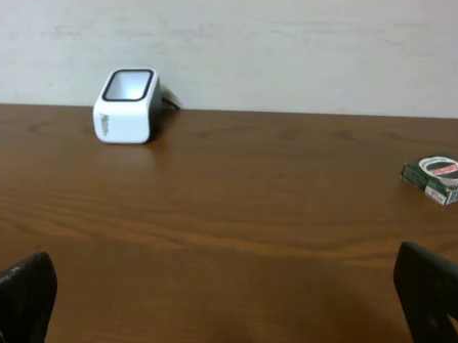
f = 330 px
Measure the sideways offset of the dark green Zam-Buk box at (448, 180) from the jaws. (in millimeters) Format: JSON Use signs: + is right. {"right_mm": 263}
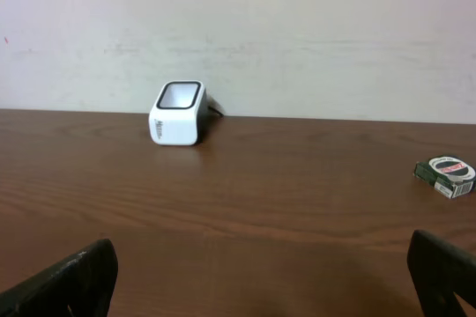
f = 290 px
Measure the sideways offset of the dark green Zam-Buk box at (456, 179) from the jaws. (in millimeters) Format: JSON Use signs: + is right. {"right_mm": 262}
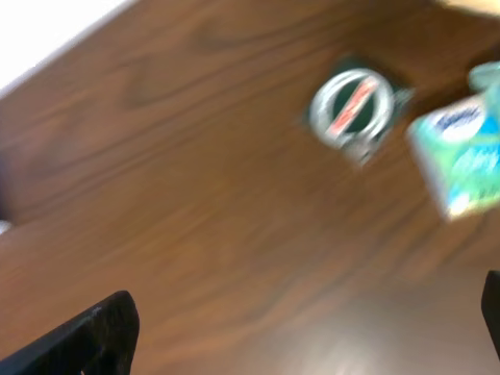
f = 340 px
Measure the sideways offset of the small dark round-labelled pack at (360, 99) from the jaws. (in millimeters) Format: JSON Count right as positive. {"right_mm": 47}
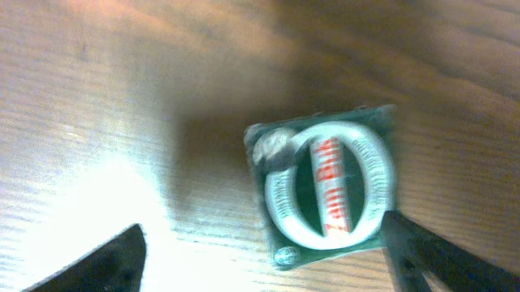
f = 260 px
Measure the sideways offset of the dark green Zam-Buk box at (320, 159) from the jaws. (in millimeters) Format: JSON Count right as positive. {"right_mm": 27}
